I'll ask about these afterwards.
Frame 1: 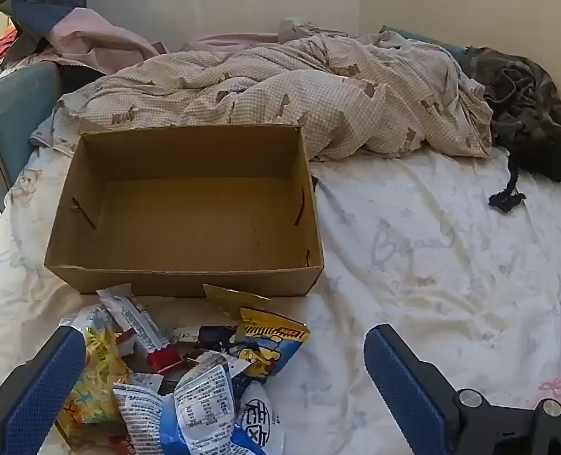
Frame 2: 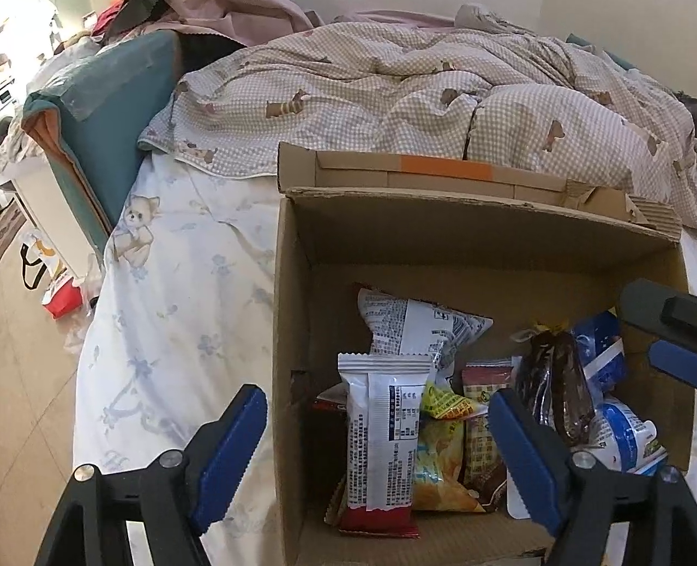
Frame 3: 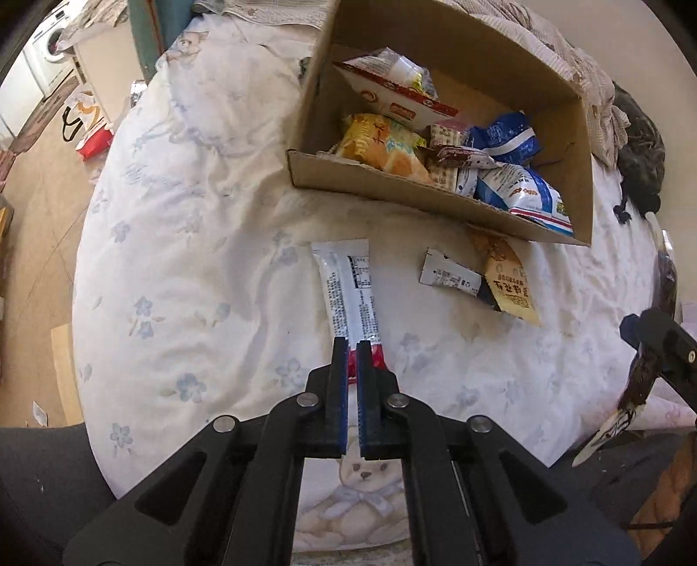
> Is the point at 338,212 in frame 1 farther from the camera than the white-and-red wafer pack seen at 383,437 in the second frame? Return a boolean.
true
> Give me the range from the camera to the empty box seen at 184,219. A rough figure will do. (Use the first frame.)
43 cm
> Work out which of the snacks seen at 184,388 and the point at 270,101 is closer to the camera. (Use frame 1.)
the snacks seen at 184,388
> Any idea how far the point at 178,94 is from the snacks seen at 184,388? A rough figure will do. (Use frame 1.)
72 cm
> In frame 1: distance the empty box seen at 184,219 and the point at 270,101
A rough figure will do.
32 cm
